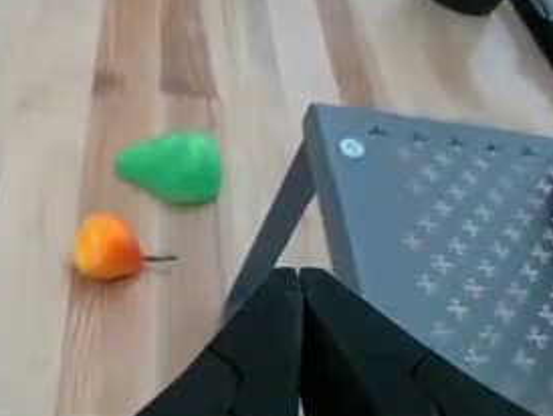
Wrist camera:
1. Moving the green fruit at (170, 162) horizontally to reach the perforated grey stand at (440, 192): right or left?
right
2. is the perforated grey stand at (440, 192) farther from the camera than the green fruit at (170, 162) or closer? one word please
closer
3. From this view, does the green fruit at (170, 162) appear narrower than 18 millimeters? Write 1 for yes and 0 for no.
0
